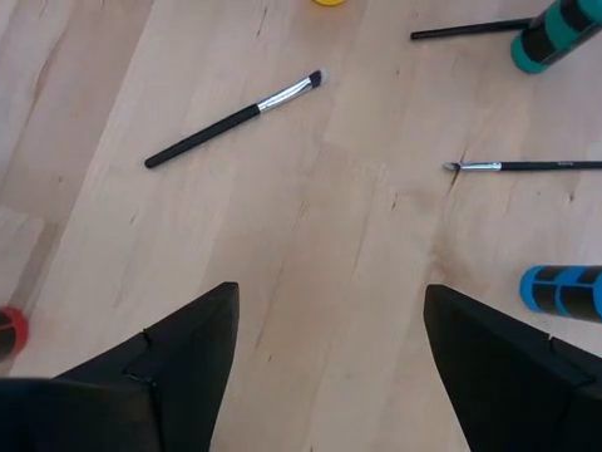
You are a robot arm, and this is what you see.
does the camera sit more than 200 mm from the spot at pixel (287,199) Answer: yes
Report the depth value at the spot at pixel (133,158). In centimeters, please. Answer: Close to 26.7 cm.
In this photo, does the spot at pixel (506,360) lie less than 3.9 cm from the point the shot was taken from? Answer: no
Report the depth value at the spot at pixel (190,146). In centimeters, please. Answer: 26.8 cm.
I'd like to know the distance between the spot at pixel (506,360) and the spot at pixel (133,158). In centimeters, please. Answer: I get 25.4 cm.
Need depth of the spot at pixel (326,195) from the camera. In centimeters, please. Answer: It's 27.9 cm away.
